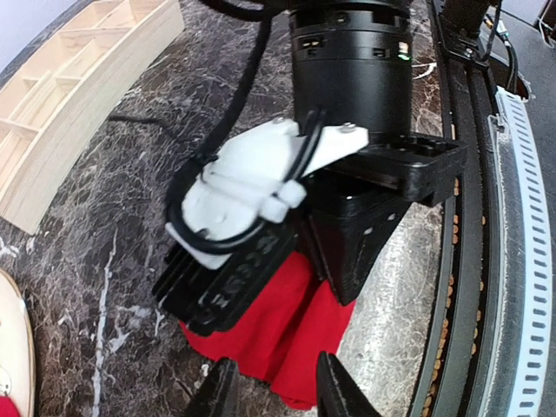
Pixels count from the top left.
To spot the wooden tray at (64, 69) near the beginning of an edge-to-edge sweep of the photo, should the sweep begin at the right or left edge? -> left
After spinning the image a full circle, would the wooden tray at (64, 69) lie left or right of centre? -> left
